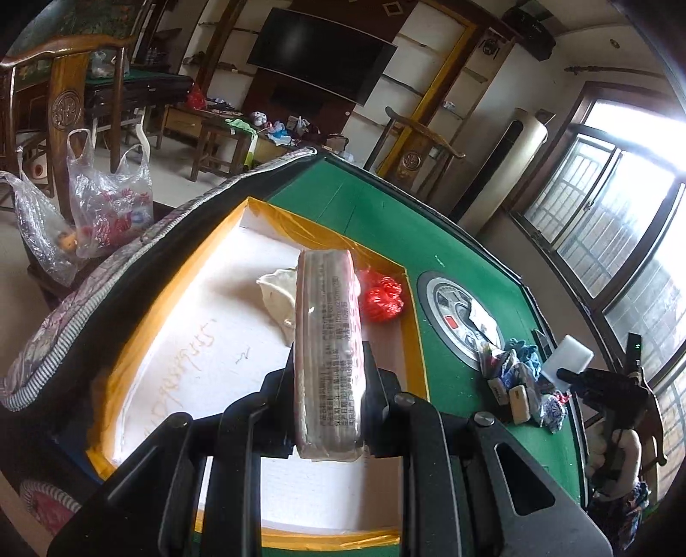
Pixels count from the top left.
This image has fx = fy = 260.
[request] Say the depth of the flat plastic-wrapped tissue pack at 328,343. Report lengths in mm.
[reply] About 93 mm.
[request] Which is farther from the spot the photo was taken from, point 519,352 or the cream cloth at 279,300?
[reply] Point 519,352.
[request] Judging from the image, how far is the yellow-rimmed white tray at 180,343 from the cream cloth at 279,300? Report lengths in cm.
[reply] About 9.6 cm.
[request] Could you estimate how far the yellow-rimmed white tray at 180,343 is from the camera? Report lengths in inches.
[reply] About 7.2 in.
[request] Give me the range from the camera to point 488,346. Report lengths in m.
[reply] About 0.359 m.
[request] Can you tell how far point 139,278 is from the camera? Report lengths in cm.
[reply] About 19.5 cm.
